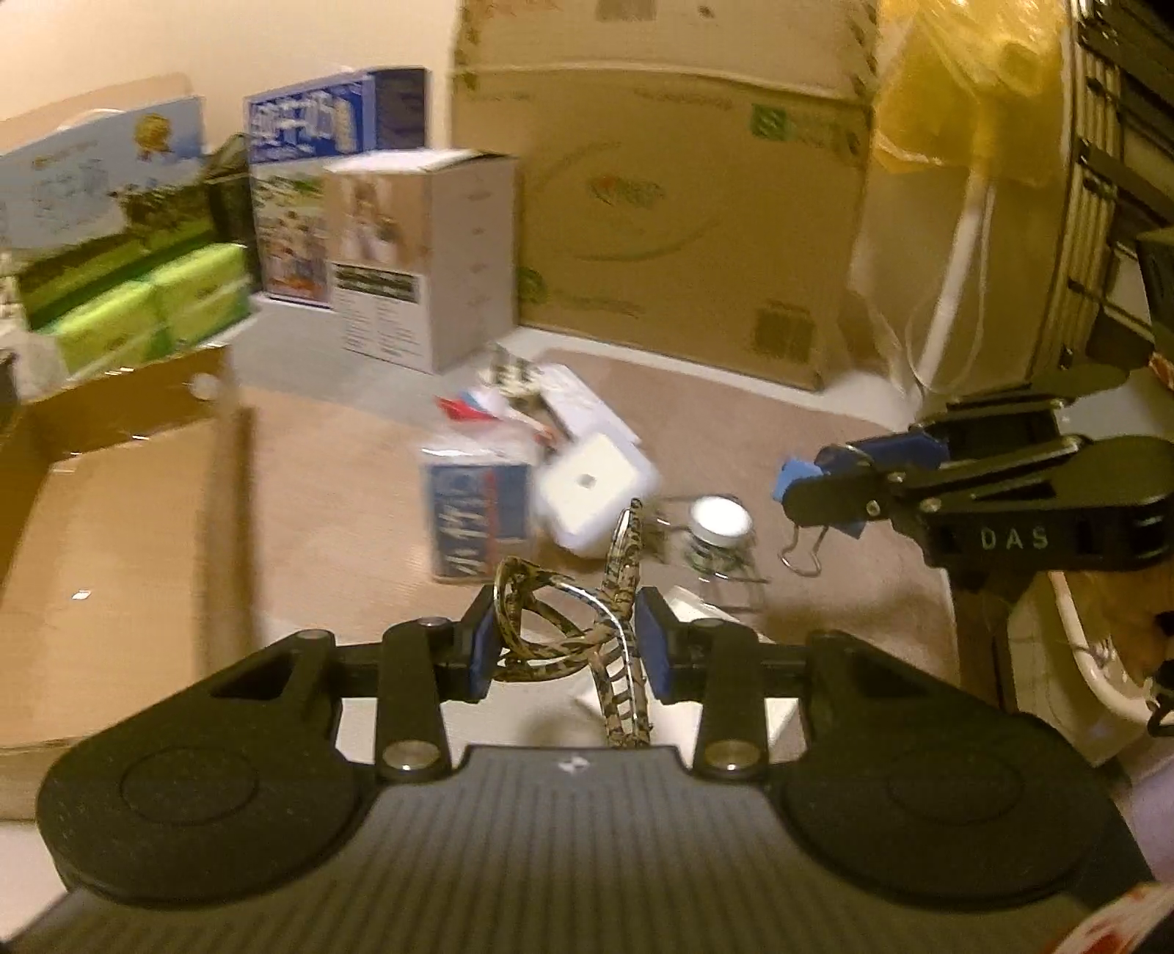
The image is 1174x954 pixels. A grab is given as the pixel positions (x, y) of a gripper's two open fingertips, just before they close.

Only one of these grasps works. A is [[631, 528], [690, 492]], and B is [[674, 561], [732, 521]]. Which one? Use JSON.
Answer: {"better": "B", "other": "misses"}

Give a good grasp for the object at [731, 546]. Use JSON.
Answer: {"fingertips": [[676, 511], [757, 580]]}

